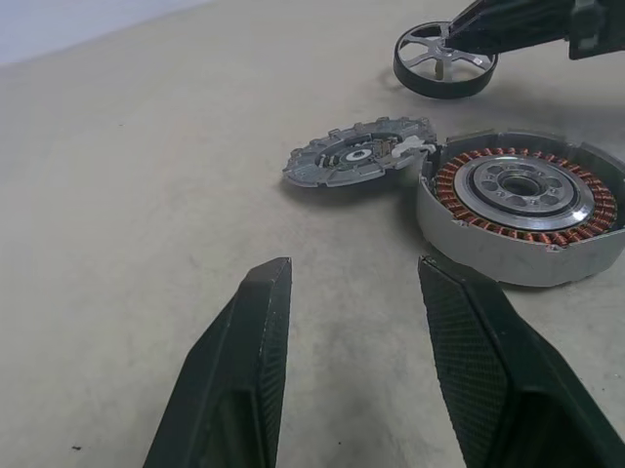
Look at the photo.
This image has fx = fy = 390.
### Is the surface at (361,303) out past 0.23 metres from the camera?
No.

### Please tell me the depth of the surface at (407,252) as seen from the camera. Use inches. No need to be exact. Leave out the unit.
6

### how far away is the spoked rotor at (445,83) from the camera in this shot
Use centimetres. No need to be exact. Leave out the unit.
25

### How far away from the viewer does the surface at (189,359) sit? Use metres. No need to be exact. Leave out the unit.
0.07

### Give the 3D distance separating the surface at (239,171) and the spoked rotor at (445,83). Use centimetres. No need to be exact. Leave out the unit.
14

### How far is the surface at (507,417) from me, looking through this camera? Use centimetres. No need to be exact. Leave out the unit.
6

